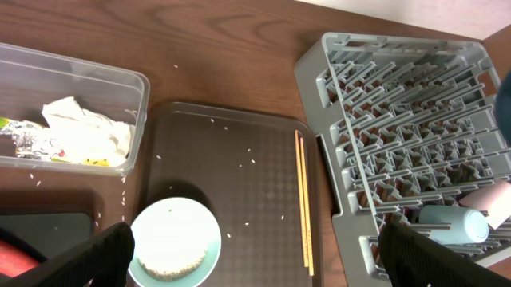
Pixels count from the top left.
Question: Is the crumpled white paper at (84, 131) still farther away than 550 millimeters along the line the tool tip is pointing?
Answer: nope

Question: Moving forward 400 millimeters along where it's aimed, does the hand stay short of the black tray at (48, 227)?
Answer: nope

Question: What is the remaining forward travel for the fingers to reach the wrapper at (29, 143)? Measure in millimeters. Leave out the unit.
Answer: 235

Question: From the jaws, how far left or right is the black tray at (48, 227)? Measure in millimeters.
Answer: 272 left

Question: Measure the sideways offset of the crumpled white paper at (84, 131) from the jaws. Measure in millimeters.
Answer: 233 left

